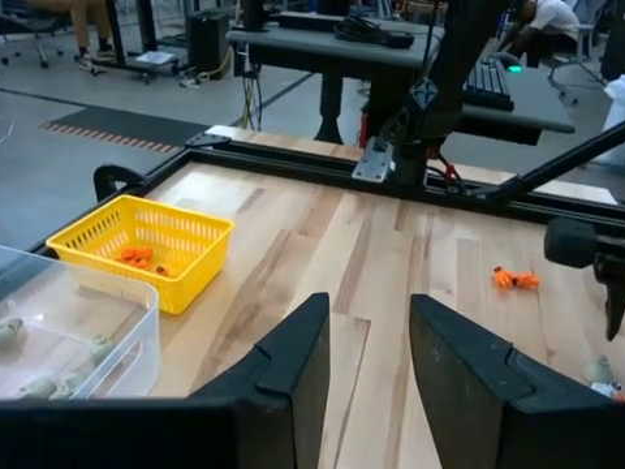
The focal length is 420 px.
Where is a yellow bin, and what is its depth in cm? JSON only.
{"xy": [186, 235], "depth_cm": 48.4}
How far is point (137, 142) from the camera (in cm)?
290.7
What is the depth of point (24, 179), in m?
2.38
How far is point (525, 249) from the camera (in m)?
0.57
